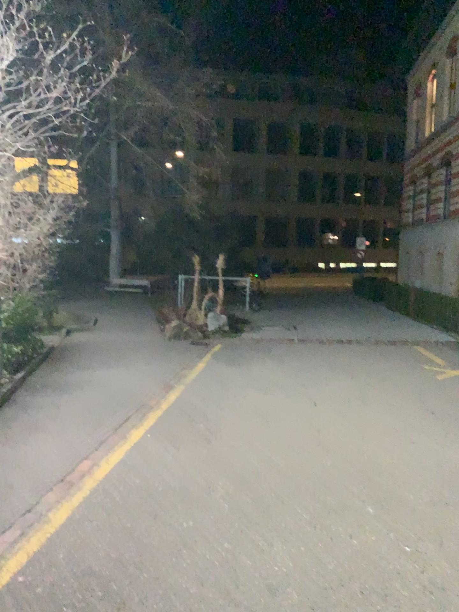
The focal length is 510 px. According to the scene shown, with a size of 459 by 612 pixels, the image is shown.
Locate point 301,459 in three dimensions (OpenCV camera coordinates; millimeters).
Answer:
(599, 1317, 4199)

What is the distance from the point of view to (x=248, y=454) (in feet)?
14.2

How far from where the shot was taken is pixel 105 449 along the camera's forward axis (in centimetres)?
443

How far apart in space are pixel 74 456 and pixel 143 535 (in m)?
1.46

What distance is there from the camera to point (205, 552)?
9.32 feet

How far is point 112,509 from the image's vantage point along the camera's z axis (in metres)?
3.36

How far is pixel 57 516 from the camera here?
327cm

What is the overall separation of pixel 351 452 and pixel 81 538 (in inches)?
92.6

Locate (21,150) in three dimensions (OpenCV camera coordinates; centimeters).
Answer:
(-183, -132, 450)

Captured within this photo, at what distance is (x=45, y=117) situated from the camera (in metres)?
4.34

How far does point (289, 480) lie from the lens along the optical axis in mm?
3787

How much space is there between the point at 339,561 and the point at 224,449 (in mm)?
1820

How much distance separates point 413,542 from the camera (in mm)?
2916

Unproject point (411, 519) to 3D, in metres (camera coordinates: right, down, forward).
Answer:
(1.15, 1.38, 3.19)

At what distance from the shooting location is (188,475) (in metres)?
3.90
